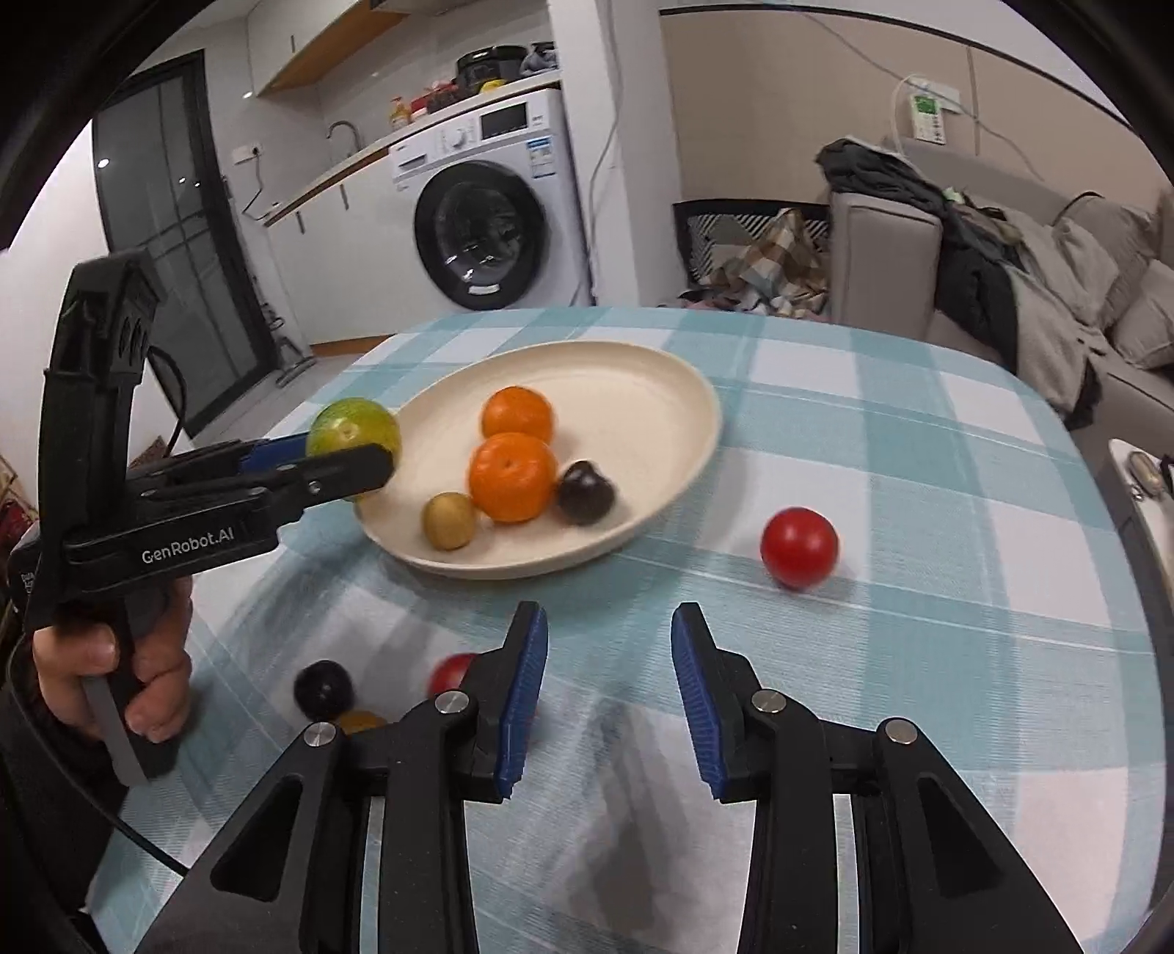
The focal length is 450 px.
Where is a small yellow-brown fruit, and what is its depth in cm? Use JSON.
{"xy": [450, 520], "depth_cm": 19.3}
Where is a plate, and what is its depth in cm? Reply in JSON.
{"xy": [646, 390], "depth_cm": 28.1}
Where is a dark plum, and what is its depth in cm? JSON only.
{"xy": [323, 688], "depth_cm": 13.5}
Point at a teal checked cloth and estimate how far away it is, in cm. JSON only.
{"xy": [918, 514], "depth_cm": 18.7}
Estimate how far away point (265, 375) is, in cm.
198.6
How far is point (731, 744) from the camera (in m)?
0.070
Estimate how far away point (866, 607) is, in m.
0.159
